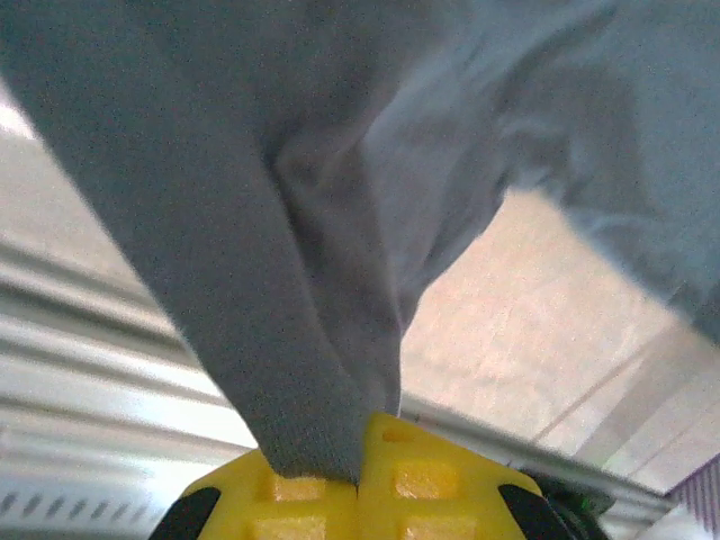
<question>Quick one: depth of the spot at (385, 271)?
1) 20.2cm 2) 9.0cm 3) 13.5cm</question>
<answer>1</answer>
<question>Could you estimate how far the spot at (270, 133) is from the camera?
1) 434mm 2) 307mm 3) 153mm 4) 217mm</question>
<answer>3</answer>
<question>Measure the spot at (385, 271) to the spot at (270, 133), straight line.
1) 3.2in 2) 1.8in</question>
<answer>1</answer>
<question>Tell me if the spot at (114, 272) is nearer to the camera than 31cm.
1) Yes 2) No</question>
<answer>1</answer>
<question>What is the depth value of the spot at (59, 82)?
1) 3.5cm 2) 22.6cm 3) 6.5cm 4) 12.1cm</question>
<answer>4</answer>
